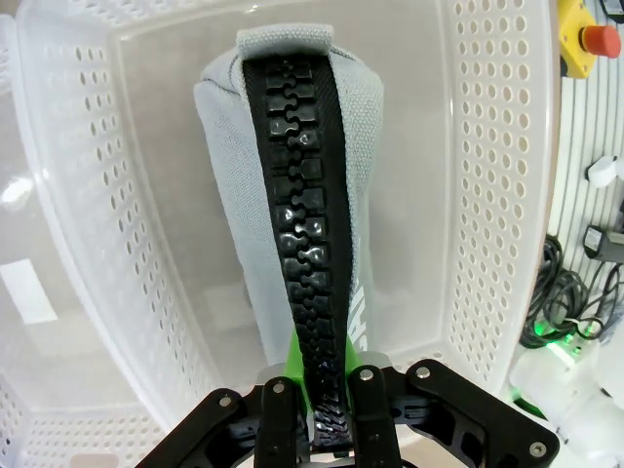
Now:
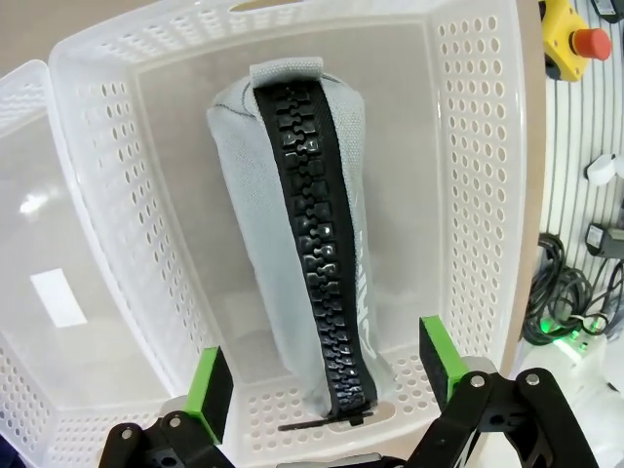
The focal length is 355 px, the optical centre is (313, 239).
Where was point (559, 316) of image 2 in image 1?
[553, 319]
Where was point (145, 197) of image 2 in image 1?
[119, 179]
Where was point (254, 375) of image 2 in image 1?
[239, 380]
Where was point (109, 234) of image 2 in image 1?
[74, 220]
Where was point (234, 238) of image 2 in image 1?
[219, 229]
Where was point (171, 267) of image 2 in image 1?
[146, 260]
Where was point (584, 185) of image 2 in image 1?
[584, 187]
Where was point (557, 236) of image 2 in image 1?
[555, 237]
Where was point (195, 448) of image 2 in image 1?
on the gripper
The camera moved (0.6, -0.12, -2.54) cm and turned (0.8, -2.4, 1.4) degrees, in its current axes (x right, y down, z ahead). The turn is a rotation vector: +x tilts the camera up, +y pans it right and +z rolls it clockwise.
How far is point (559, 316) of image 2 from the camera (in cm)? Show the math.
In image 1: (553, 319)
Lens distortion: too large to triangulate
Depth by eye ≈ 48.3 cm
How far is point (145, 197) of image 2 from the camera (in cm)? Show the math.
In image 1: (119, 179)
Lens distortion: too large to triangulate
Depth by eye ≈ 18.8 cm
